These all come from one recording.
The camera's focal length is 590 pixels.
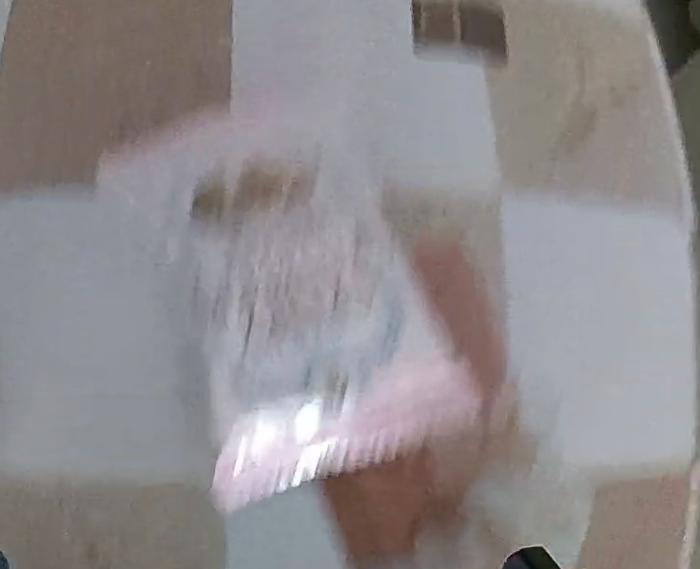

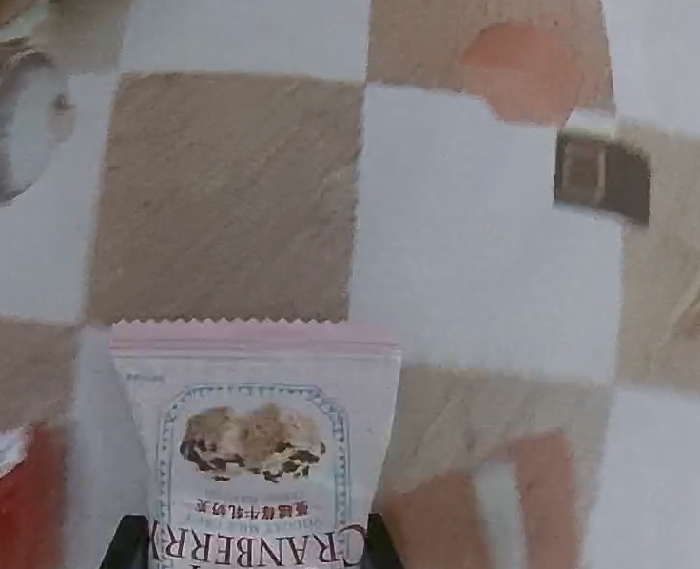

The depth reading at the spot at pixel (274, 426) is 11.0 centimeters.
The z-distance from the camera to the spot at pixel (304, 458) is 10.9 centimeters.
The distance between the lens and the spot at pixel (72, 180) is 12.1 centimeters.
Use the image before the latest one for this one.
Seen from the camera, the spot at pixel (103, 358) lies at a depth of 10.0 centimeters.
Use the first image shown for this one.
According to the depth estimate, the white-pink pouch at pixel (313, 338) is 10.8 centimeters from the camera.
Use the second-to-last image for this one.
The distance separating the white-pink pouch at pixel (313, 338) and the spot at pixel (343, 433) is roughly 1.9 centimeters.
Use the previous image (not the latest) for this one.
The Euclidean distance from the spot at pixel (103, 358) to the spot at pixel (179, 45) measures 6.4 centimeters.
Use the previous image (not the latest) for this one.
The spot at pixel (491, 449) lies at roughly 11.2 centimeters from the camera.
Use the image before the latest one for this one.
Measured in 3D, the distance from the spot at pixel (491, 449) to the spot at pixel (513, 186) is 5.3 centimeters.
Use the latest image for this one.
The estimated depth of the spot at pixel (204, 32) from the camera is 12.6 centimeters.
